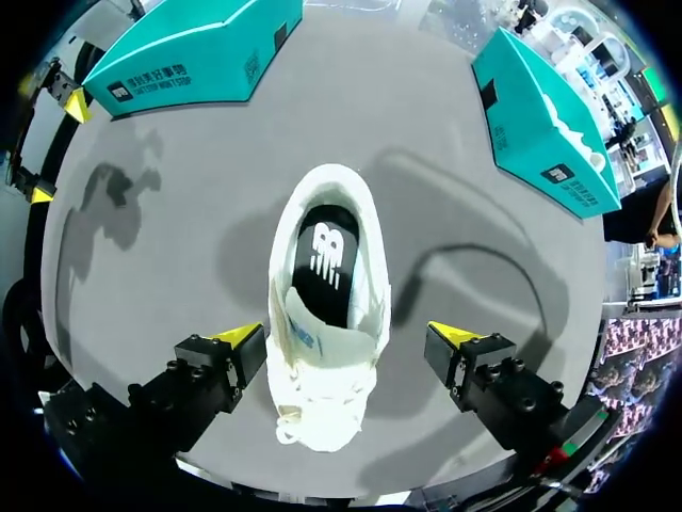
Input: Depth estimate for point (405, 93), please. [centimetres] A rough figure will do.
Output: 29 cm
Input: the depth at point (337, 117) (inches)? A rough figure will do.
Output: 11 in
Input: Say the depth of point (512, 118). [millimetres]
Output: 237 mm
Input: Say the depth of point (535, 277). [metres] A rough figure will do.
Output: 0.28 m
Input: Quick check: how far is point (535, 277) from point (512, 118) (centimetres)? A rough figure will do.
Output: 27 cm
